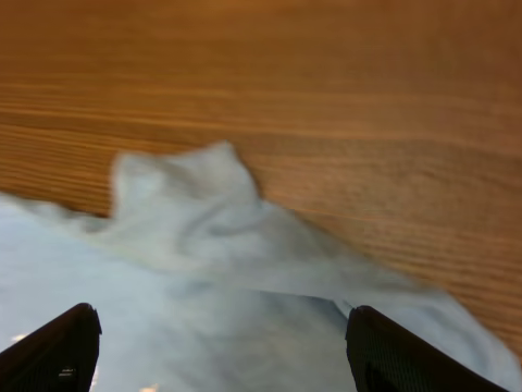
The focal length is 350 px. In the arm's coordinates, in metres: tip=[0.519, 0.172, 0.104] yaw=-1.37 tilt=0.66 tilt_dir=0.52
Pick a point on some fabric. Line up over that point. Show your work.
Fabric: at (223, 289)
Going straight down, the gripper lands at: (265, 294)
Offset right in the picture ≈ -0.023 m
Offset up in the picture ≈ 0.003 m
Picture right, in the arm's axes = (cos(yaw), sin(yaw)) = (cos(-1.37), sin(-1.37)) = (0.199, -0.980)
Picture up, in the arm's axes = (-sin(yaw), cos(yaw)) = (0.980, 0.199)
Move = offset right × picture right + offset up × picture up = -0.023 × (0.199, -0.980) + 0.003 × (0.980, 0.199) = (-0.002, 0.023) m
Target = tip + move = (0.519, 0.172) + (-0.002, 0.023) = (0.517, 0.195) m
Length of the move = √((-0.002)² + 0.023²) = 0.023 m
Lined up before the move (within 0.02 m)? 0.023 ≥ 0.02, so no
